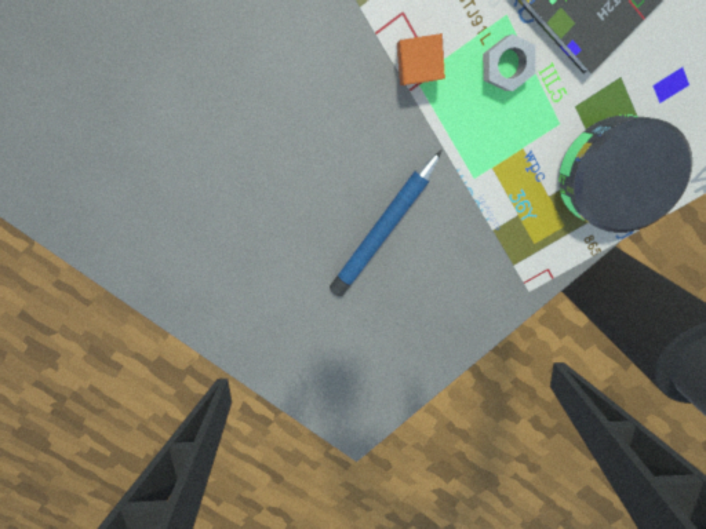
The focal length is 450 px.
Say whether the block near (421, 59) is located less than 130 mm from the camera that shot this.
No.
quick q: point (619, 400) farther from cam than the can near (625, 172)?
Yes.
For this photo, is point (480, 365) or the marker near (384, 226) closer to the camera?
The marker near (384, 226).
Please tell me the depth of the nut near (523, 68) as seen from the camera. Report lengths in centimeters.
~31.8 cm.
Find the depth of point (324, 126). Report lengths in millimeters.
~345 mm.
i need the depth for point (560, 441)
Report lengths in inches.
~57.7 in.
